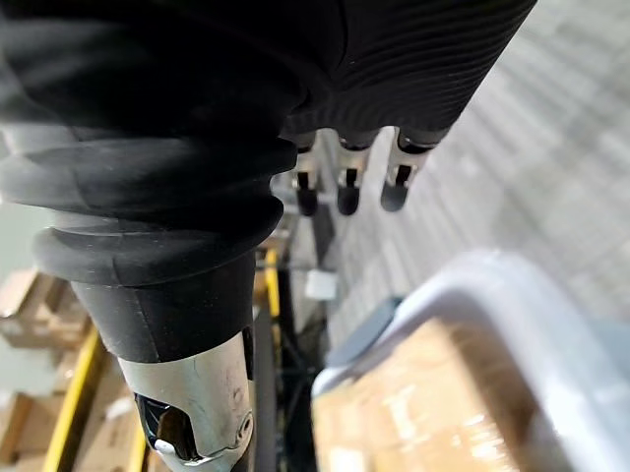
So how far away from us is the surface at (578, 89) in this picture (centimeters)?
It's roughly 56.4 centimeters from the lens.

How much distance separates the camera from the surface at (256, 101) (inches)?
That's 2.1 inches.

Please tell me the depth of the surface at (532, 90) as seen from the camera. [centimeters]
The surface at (532, 90) sits about 65.3 centimeters away.

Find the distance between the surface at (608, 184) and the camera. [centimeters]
I'd estimate 51.0 centimeters.

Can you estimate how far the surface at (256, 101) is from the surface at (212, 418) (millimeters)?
Approximately 78 millimeters.

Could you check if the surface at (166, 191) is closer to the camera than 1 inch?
No

